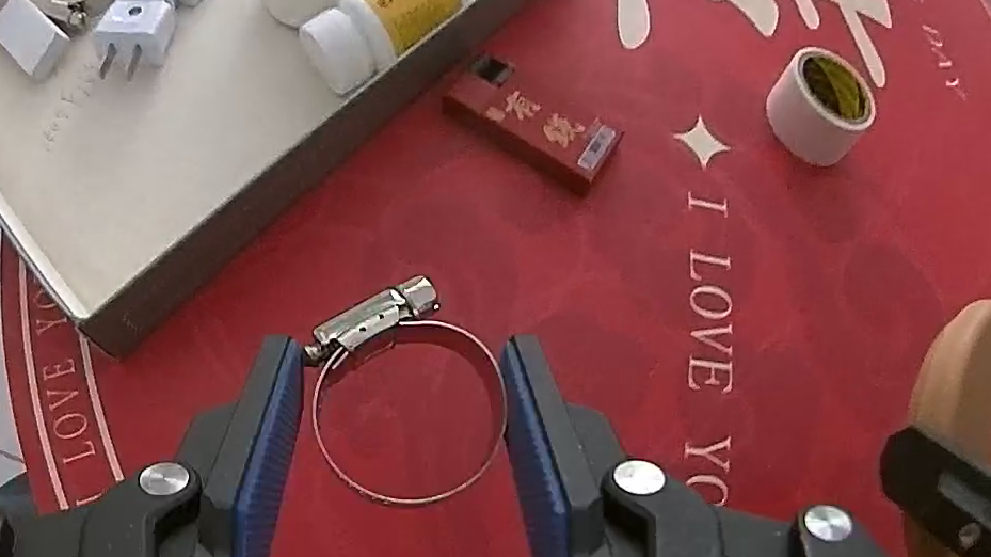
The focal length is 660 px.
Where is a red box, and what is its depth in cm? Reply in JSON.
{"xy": [531, 124], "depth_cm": 24.8}
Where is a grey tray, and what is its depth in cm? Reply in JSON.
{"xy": [116, 306], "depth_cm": 17.8}
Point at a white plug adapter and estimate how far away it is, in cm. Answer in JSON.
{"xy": [133, 29], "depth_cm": 25.0}
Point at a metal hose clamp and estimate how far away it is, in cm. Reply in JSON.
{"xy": [411, 417], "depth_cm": 19.8}
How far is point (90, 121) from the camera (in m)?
0.248
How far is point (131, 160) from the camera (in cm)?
23.9
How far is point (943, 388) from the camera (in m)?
0.108
